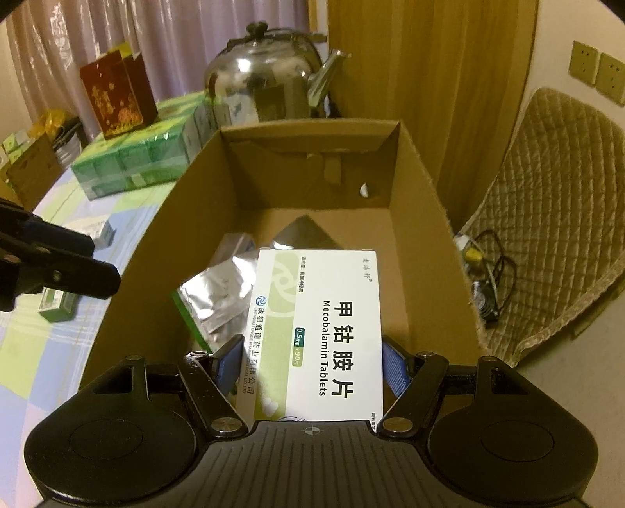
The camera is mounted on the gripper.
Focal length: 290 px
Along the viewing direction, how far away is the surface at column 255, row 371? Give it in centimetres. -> 11.8 centimetres
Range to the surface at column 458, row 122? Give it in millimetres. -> 578 millimetres
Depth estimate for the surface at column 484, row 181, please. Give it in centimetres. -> 71.4 centimetres
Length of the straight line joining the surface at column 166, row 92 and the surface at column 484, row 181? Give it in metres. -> 1.449 metres
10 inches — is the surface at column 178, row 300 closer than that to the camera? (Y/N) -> Y
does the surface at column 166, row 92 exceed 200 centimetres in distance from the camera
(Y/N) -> N
